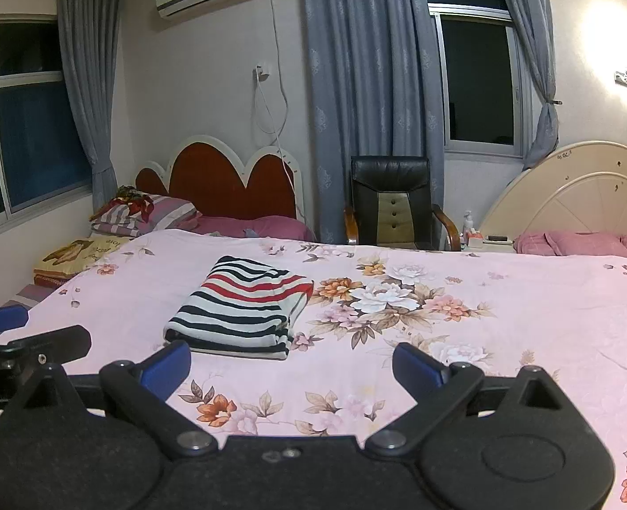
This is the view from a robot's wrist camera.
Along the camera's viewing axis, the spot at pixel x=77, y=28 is 1.5 m out.
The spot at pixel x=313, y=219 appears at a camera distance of 2.2 m.
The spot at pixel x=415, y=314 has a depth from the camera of 0.6 m.
